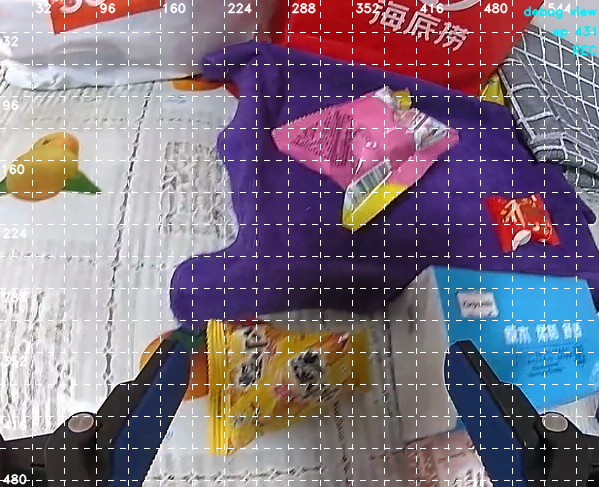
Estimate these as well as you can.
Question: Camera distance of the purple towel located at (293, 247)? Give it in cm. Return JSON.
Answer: {"answer_cm": 21.0}

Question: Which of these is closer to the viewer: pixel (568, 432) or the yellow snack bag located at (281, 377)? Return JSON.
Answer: {"answer": "pixel (568, 432)"}

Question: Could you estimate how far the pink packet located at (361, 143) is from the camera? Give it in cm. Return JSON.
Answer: {"answer_cm": 22.3}

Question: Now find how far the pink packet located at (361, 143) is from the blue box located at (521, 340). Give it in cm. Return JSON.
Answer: {"answer_cm": 14.9}

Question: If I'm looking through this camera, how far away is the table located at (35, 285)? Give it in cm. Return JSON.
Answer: {"answer_cm": 18.0}

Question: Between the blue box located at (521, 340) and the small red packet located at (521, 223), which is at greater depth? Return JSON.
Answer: {"answer": "small red packet"}

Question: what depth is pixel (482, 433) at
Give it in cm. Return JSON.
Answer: {"answer_cm": 7.7}

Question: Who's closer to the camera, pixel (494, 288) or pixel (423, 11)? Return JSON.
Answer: {"answer": "pixel (494, 288)"}

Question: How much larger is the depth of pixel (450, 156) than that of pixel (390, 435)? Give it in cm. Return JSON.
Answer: {"answer_cm": 13.5}

